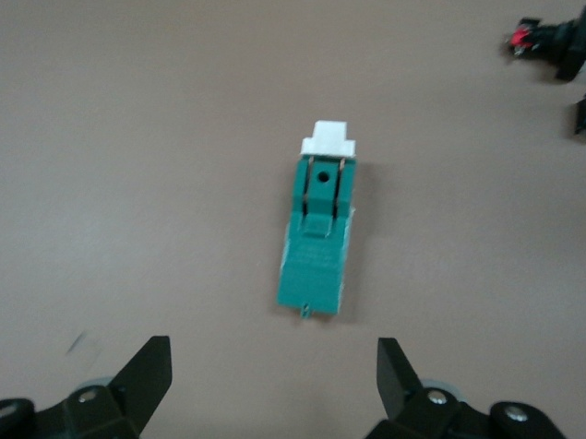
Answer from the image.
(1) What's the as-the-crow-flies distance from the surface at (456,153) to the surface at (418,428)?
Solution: Close to 0.258 meters.
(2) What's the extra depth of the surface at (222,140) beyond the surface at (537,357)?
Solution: Around 0.083 meters, I think.
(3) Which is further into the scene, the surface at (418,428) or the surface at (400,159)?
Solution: I think the surface at (400,159).
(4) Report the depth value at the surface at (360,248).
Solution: I'd estimate 0.280 meters.
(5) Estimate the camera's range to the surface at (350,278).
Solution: Close to 0.274 meters.
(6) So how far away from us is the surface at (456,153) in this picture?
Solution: The camera is 0.298 meters from the surface at (456,153).
